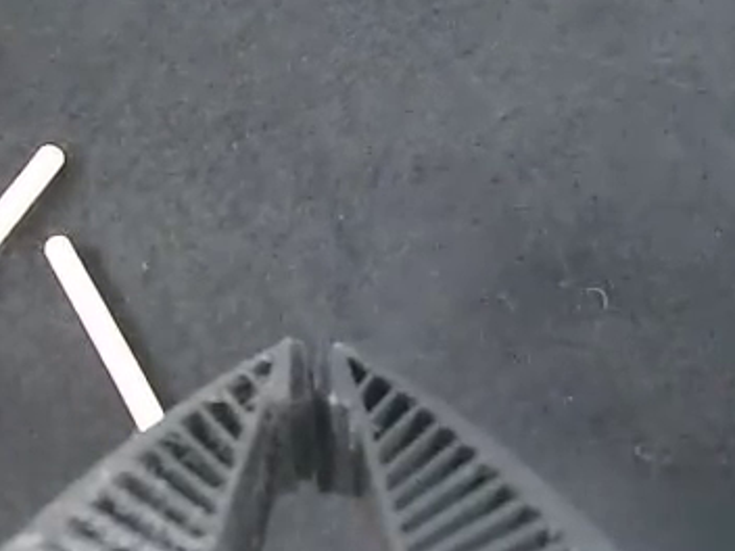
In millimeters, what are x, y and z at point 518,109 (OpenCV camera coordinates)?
(32, -35, 199)

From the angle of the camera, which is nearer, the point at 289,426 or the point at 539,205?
the point at 289,426

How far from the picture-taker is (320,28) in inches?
8.41

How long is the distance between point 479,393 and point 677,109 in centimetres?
7.1

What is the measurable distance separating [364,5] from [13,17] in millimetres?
87

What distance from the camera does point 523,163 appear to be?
195 millimetres

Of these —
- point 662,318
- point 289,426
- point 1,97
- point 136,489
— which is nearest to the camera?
point 136,489

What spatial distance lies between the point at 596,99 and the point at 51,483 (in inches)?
5.39

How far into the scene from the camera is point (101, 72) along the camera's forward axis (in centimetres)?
22.1

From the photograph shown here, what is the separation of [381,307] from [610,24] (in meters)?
0.078

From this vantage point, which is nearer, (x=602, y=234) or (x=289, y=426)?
(x=289, y=426)

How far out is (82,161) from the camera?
0.216m

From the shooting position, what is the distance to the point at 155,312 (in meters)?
0.202

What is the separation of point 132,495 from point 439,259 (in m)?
0.103

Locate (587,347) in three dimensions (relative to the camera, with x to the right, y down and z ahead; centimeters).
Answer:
(4.2, 1.4, 18.3)

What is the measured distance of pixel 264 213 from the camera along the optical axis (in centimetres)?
20.3

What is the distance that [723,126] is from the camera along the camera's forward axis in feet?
0.621

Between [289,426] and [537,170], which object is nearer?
[289,426]

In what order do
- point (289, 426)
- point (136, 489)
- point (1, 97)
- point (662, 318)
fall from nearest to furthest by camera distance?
point (136, 489) < point (289, 426) < point (662, 318) < point (1, 97)

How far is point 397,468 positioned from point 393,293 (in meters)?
0.087

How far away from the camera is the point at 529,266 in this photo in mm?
189

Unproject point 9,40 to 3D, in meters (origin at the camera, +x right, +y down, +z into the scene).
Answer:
(-0.087, -0.057, 0.229)

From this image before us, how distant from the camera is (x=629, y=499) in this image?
0.571 feet
